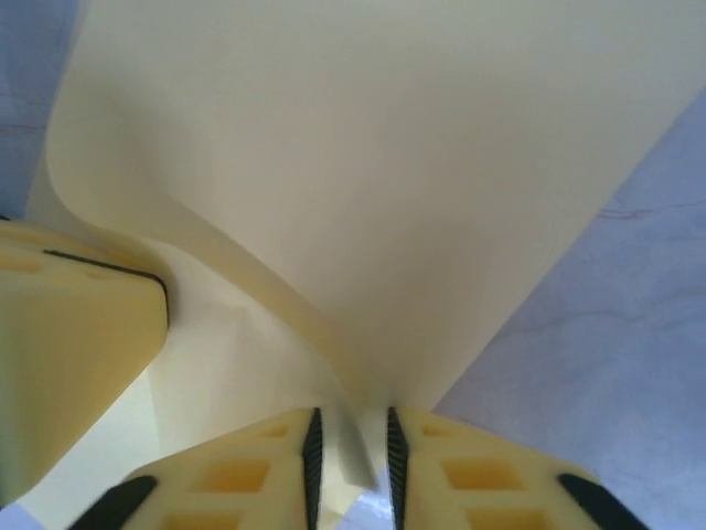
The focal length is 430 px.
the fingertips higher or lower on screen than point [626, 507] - higher
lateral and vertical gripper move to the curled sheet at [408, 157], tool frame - 0.9 cm to the right and 5.6 cm up
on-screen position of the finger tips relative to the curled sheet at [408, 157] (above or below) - below
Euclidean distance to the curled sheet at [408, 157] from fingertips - 5.7 cm
